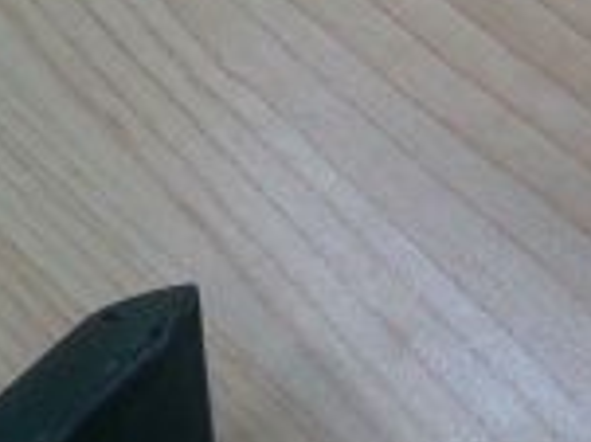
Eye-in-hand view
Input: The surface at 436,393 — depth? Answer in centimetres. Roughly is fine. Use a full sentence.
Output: The camera sees the surface at 436,393 at a depth of 10 cm.
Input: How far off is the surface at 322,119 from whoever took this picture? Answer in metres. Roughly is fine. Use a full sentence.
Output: The camera sees the surface at 322,119 at a depth of 0.13 m.
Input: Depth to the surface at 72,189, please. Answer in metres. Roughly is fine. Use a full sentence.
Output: Seen from the camera, the surface at 72,189 lies at a depth of 0.13 m.
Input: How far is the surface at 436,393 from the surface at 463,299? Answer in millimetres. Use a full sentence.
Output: Taking depth into account, the surface at 436,393 and the surface at 463,299 are 14 mm apart.
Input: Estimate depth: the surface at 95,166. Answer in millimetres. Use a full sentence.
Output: Seen from the camera, the surface at 95,166 lies at a depth of 133 mm.
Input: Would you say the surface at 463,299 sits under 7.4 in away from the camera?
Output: Yes.
